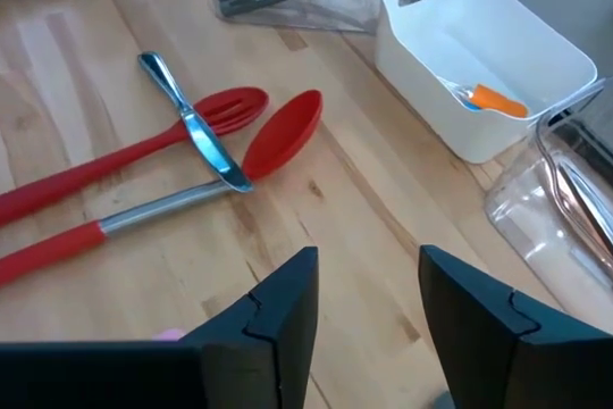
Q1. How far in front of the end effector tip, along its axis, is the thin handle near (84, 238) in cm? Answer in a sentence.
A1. Along the gripper's pointing direction, the thin handle near (84, 238) lies ahead of the fingertips by 14.8 centimeters.

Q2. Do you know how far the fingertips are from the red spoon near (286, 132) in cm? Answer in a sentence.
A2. The red spoon near (286, 132) is located 23.1 centimeters from the end effector's fingertips.

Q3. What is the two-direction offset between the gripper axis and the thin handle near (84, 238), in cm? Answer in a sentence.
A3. To center the thin handle near (84, 238) on the tool axis, the gripper moves 20.0 centimeters left and 6.4 centimeters down.

